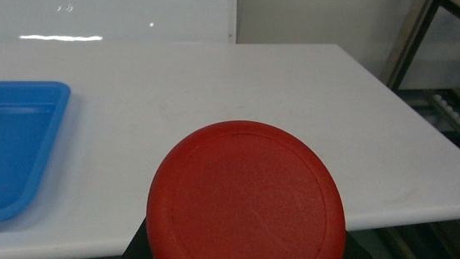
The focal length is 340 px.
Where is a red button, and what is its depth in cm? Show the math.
Location: (245, 220)
Endpoints: (147, 211), (342, 211)
Size in pixels = 342 - 147 = 195 px
Real size ≈ 3.7 cm
Depth = focal length * real size / size in pixels = 340 * 3.7 / 195 = 6.5 cm
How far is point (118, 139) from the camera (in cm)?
48.3
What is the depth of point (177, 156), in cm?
6.7
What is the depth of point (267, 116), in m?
0.562
